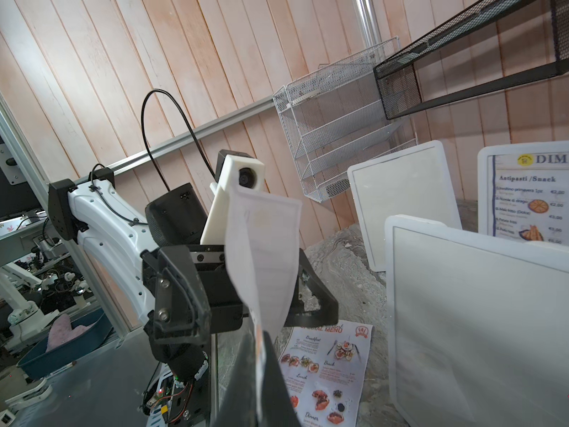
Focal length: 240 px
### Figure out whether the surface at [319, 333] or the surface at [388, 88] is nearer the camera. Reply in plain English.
It's the surface at [319, 333].

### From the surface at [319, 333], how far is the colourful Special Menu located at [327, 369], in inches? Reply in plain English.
The distance is about 3 inches.

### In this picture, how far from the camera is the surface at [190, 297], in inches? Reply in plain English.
Around 6 inches.

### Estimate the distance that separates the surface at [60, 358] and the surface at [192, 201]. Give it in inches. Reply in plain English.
Roughly 29 inches.

